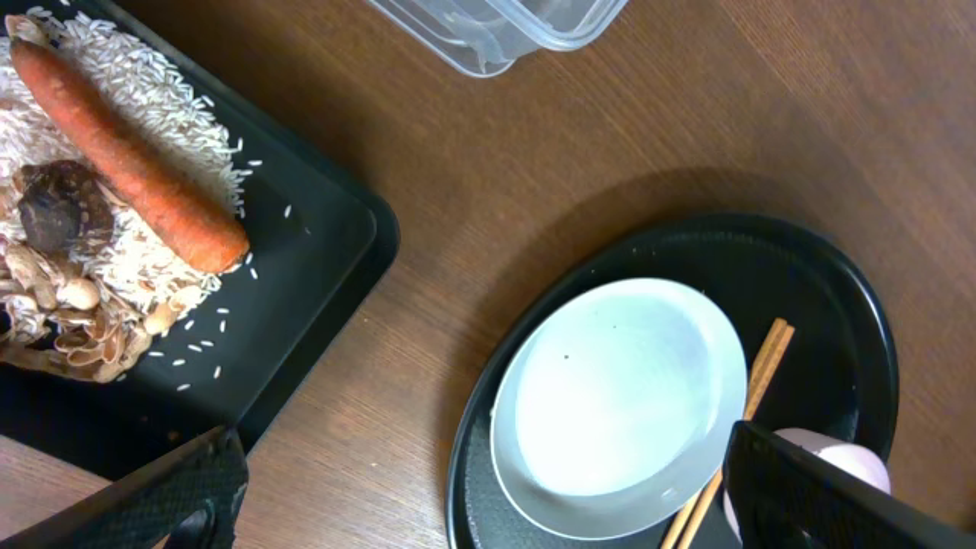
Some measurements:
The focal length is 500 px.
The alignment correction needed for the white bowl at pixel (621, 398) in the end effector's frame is 9.2 cm right and 15.6 cm down.
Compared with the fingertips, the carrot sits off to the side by 13.4 cm left.
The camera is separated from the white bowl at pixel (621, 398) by 34.4 cm.
